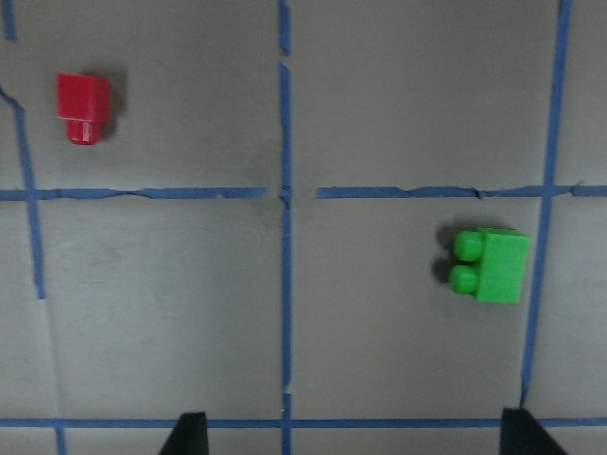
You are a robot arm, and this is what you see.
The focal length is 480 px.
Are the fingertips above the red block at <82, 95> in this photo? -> No.
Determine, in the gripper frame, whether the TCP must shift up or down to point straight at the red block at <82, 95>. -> Up.
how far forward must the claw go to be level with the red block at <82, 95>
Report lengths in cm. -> 25.3 centimetres.
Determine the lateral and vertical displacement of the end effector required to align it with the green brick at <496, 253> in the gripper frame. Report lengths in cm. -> 14.5 centimetres to the right and 3.0 centimetres up.
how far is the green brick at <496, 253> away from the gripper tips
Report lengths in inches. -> 11.9 inches.
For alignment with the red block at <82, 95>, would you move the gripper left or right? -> Left.
